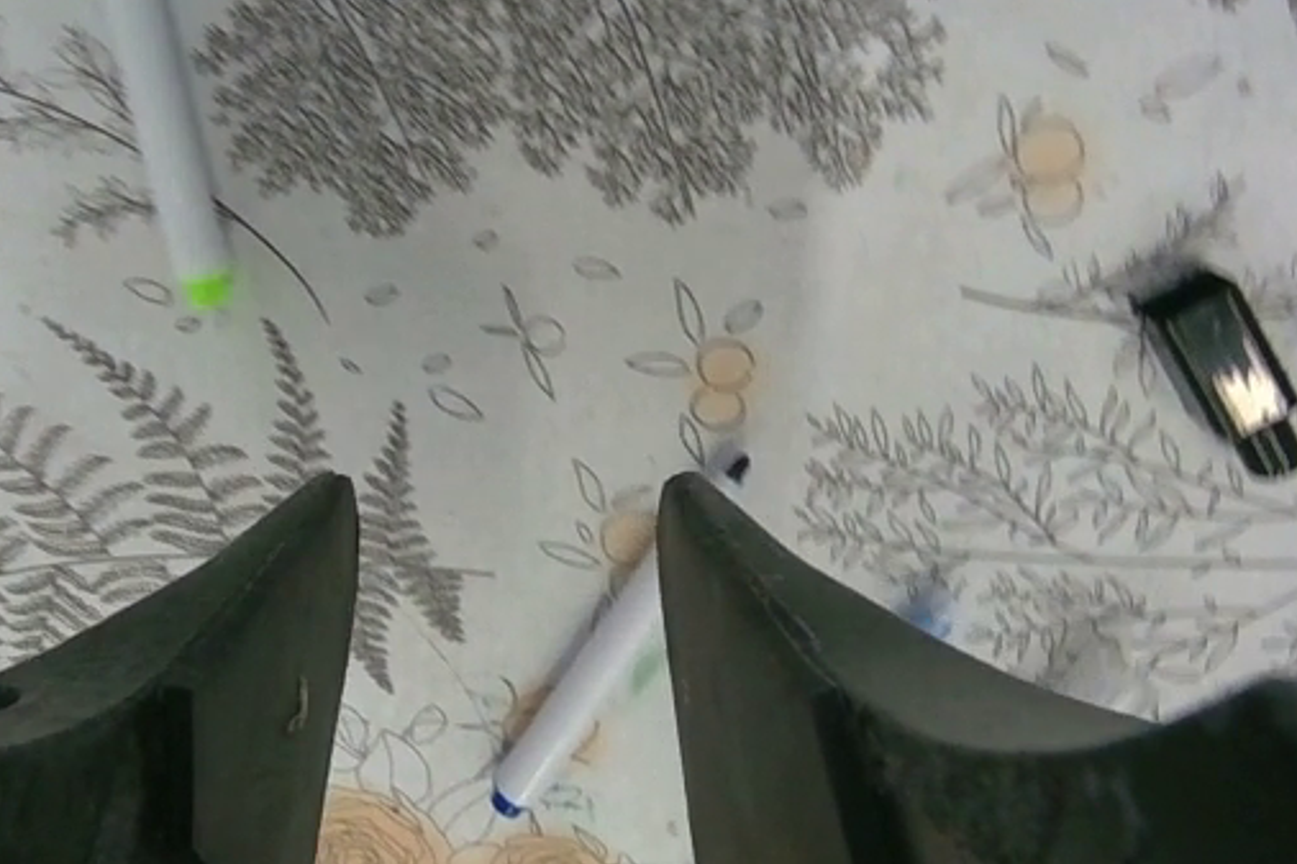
The black cap has a depth from the camera of 6.6 inches.
The distance from the camera to the white pen is 8.3 inches.
The actual length of the black cap is close to 1.4 inches.
The straight-line distance between the black cap at pixel (1226, 365) and the white pen at pixel (601, 660) is 4.6 inches.
